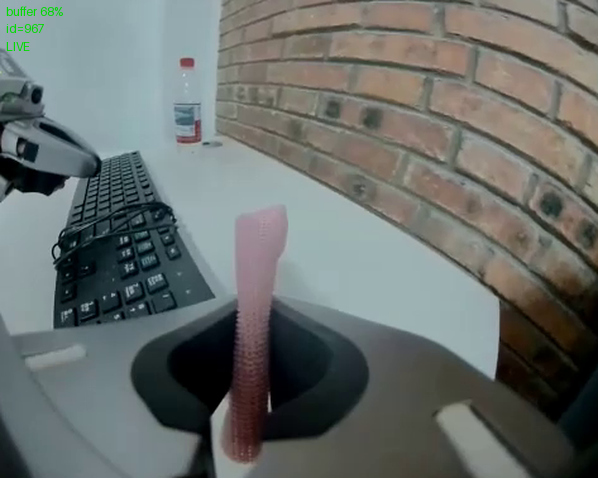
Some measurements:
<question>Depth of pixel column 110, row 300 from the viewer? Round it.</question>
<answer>About 4 inches</answer>
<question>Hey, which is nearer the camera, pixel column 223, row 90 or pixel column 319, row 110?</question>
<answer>Pixel column 319, row 110</answer>
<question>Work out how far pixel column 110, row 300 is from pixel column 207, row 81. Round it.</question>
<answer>About 29 inches</answer>
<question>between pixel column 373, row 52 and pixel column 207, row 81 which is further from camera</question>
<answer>Pixel column 207, row 81</answer>
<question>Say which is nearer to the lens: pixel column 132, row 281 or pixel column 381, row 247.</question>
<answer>Pixel column 132, row 281</answer>
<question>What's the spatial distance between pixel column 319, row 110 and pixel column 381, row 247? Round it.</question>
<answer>About 11 inches</answer>
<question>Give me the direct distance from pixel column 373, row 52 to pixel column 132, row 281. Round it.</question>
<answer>About 17 inches</answer>
